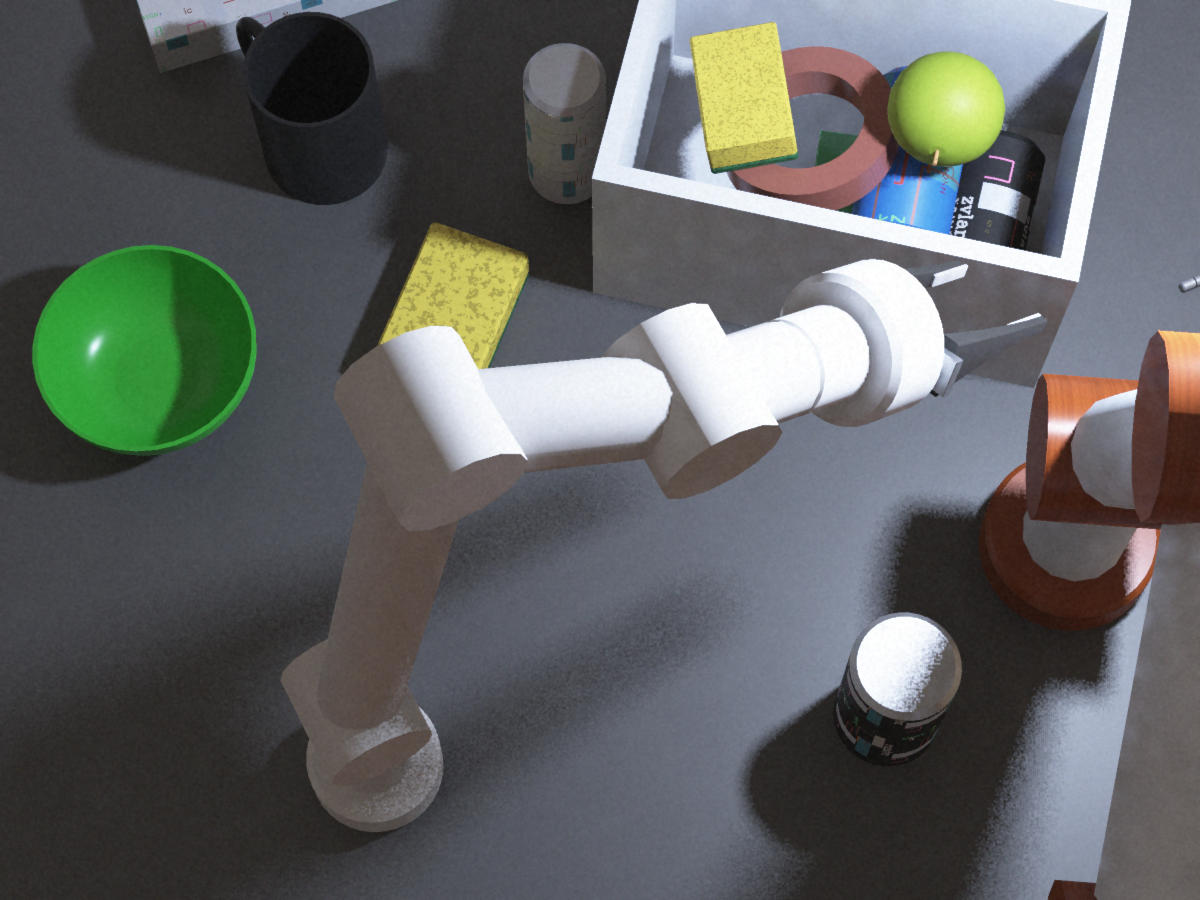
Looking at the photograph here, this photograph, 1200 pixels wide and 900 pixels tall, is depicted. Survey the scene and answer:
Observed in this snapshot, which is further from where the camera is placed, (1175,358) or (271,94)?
(271,94)

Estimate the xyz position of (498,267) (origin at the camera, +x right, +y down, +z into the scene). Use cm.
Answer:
(-6.7, -12.1, 169.5)

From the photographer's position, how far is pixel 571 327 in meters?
1.71

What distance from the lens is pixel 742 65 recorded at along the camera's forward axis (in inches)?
63.69

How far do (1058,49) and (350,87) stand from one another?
1.562ft

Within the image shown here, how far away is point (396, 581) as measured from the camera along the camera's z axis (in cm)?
124.1

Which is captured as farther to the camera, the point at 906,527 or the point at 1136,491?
the point at 906,527

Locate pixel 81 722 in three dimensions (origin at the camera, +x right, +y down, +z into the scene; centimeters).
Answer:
(-32.7, 17.2, 161.6)

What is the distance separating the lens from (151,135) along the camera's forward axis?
5.783ft

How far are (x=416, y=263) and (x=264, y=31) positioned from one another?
180 millimetres

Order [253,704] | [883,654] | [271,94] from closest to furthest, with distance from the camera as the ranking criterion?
[883,654], [253,704], [271,94]

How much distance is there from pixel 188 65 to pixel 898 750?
68.6 centimetres

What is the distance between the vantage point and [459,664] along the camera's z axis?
5.345 feet

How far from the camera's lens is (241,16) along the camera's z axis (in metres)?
1.75

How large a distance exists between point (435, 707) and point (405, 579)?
15.45 inches

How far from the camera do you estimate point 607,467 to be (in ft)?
5.50

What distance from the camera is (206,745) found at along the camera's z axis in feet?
5.29
